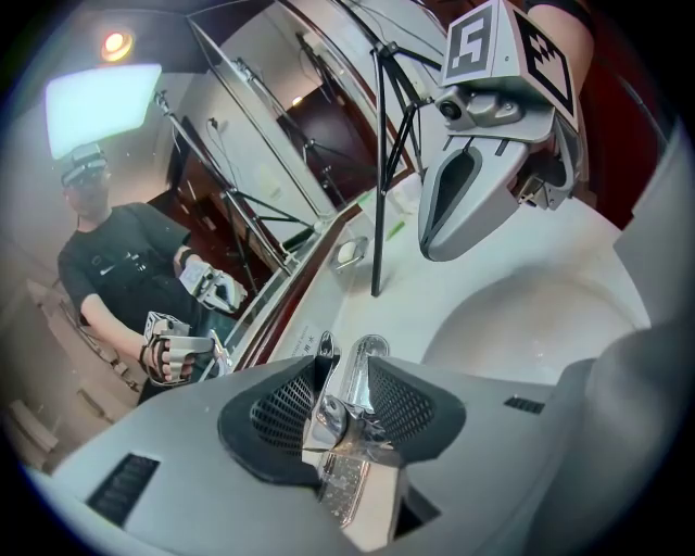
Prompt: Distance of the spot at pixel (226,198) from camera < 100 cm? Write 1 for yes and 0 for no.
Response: 1

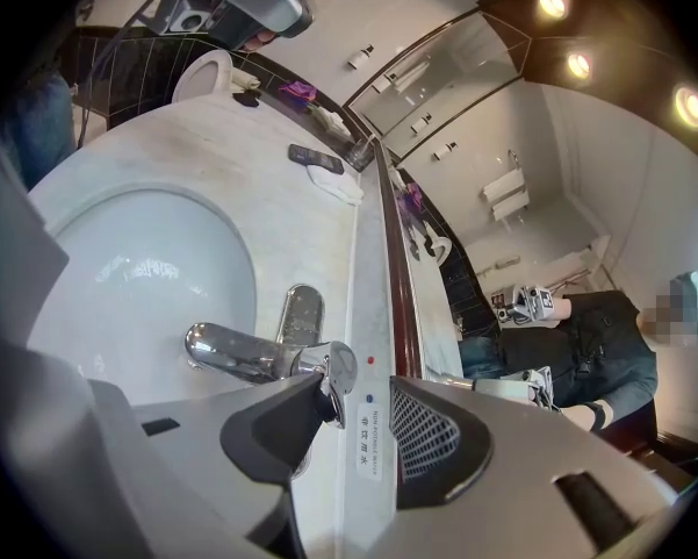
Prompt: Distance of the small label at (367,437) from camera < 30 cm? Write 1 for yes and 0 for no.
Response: 1

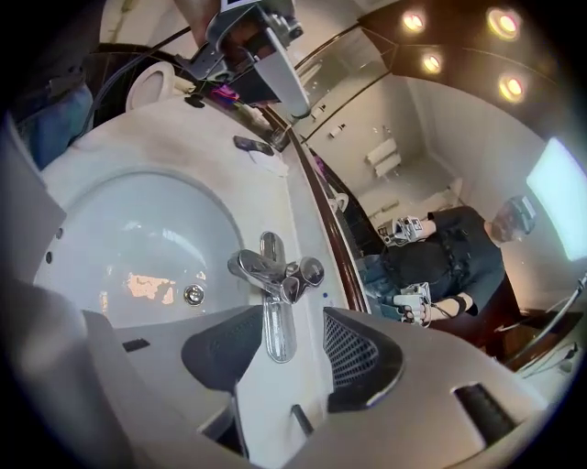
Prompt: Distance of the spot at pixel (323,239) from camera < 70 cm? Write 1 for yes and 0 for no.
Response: 1

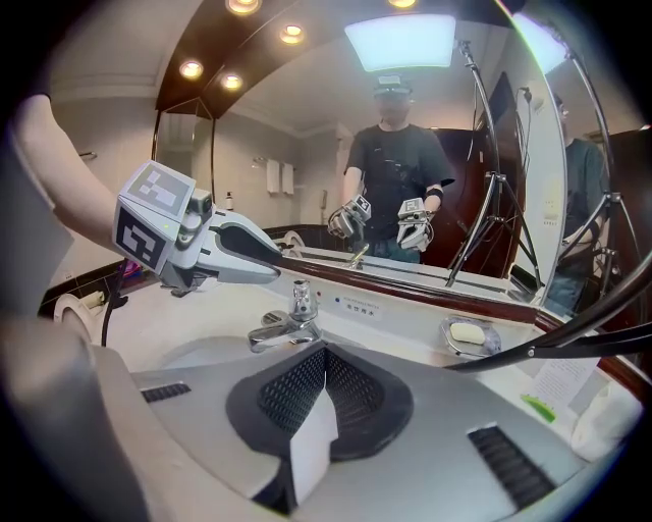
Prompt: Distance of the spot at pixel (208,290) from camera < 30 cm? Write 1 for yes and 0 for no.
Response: 0

